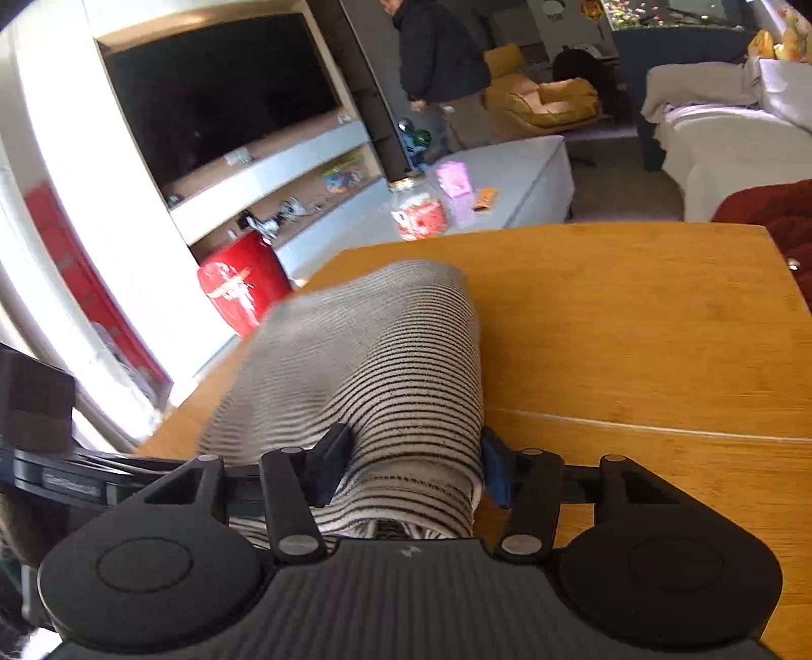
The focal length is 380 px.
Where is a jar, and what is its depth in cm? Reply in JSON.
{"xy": [415, 204], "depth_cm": 78.5}
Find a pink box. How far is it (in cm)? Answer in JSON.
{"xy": [452, 175], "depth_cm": 97.3}
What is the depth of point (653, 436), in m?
0.163
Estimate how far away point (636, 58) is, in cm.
134.9
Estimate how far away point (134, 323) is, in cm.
156.8
